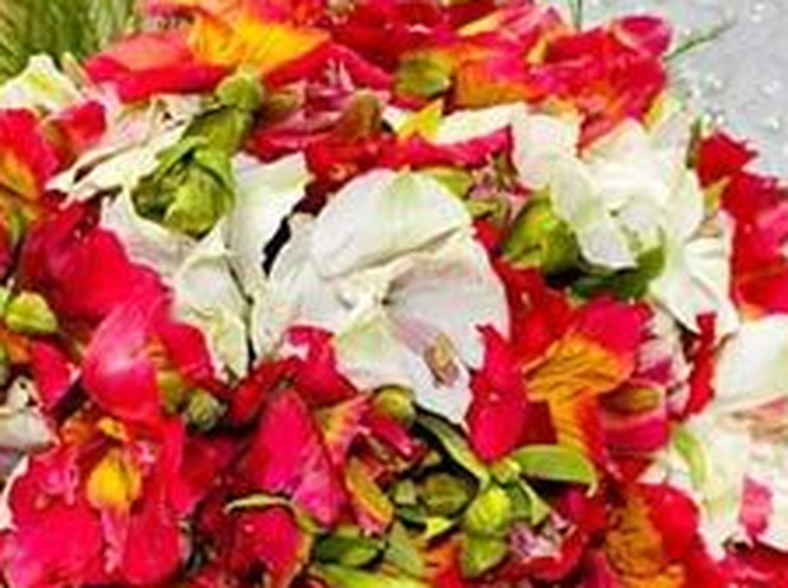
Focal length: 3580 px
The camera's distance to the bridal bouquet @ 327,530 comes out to 79.0cm.
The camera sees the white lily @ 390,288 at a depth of 79.6cm.
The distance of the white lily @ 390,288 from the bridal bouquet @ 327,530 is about 5.6cm.
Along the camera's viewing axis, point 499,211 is 81.3cm out.
